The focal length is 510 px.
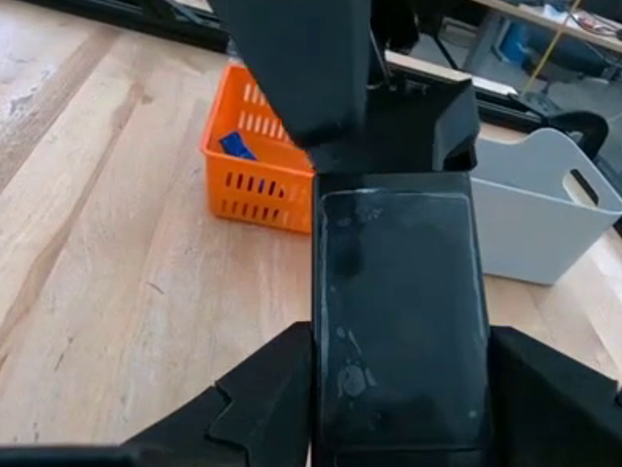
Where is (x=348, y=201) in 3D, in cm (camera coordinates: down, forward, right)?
(-0.6, 10.4, 0.8)

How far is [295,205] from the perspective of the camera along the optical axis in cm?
34.5

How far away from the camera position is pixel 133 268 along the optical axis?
0.994ft

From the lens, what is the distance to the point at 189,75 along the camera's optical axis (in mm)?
514

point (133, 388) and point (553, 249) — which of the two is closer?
point (133, 388)

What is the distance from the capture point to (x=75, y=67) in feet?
1.54

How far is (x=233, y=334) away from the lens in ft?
0.93

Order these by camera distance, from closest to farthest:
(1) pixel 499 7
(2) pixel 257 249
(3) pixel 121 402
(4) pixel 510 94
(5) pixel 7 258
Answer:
(3) pixel 121 402 < (5) pixel 7 258 < (2) pixel 257 249 < (4) pixel 510 94 < (1) pixel 499 7

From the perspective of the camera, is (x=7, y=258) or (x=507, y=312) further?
(x=507, y=312)

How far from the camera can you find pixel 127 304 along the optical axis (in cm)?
28.2

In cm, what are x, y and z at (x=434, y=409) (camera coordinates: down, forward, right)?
(3.1, 8.7, 2.2)

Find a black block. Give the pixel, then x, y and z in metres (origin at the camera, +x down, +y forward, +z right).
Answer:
[402,331], at (0.018, 0.092, 0.017)

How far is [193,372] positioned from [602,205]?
1.044ft

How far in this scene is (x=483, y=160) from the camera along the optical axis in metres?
0.47

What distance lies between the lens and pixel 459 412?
8.6cm

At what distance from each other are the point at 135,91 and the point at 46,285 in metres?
0.24

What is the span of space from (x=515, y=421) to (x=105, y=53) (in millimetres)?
521

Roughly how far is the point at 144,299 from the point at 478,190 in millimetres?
217
